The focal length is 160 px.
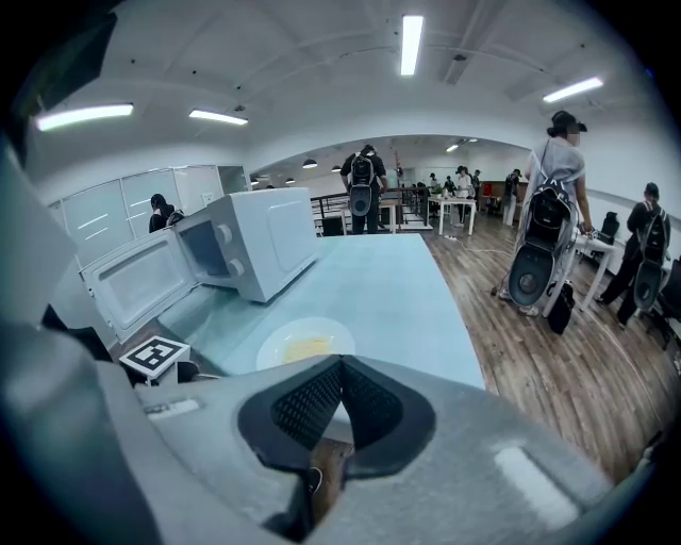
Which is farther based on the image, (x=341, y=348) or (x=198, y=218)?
(x=198, y=218)

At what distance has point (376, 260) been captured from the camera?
1.719 feet

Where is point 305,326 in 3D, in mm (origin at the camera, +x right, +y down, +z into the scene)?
(-71, 96, 290)

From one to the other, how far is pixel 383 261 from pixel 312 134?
4257mm

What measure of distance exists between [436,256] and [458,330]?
2348 millimetres

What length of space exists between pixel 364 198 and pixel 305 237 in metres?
2.021

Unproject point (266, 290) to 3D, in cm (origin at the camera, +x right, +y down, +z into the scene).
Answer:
(-17.4, 3.3, 34.1)

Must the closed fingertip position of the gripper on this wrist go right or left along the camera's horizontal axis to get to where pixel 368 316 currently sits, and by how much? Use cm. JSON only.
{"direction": "right", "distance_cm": 5.4}

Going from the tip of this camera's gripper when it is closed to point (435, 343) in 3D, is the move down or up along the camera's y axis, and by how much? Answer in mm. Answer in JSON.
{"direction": "down", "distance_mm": 52}

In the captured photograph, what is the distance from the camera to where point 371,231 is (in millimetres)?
2604

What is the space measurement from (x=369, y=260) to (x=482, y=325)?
1208 mm

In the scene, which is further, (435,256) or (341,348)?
(435,256)

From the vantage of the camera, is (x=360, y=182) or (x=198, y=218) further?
(x=360, y=182)

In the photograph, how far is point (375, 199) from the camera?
2.309 m

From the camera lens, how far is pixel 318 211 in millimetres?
4223

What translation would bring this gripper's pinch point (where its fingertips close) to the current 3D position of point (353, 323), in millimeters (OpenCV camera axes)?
(25, 34, 180)

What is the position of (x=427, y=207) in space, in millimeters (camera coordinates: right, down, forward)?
(1997, -1636, 3439)

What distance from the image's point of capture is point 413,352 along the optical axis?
0.212m

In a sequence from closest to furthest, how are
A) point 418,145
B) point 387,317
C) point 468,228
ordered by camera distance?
point 387,317, point 468,228, point 418,145

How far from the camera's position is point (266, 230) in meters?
0.328

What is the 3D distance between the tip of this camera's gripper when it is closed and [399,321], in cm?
19.7

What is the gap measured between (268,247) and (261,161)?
5.010 meters

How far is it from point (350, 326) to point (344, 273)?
0.213 meters

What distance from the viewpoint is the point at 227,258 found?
31.1 cm

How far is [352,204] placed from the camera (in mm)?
2283

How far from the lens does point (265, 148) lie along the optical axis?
341.7 centimetres

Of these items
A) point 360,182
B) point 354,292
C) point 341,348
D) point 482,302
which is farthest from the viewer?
point 360,182
